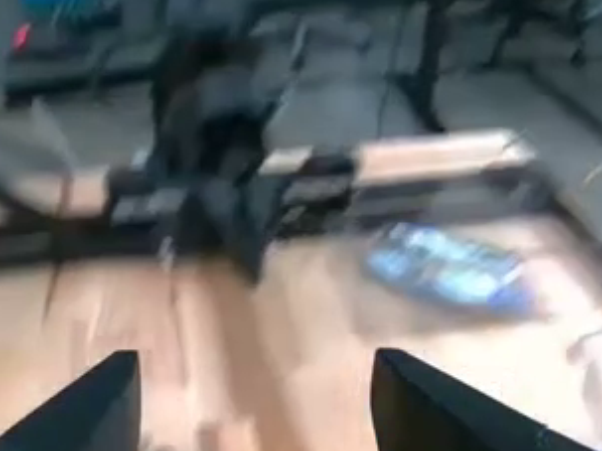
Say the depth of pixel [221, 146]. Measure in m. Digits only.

0.462

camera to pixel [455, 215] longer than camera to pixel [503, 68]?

no

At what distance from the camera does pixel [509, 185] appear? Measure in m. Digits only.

0.786

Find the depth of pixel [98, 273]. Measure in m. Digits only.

0.639

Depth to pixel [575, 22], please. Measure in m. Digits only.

3.808

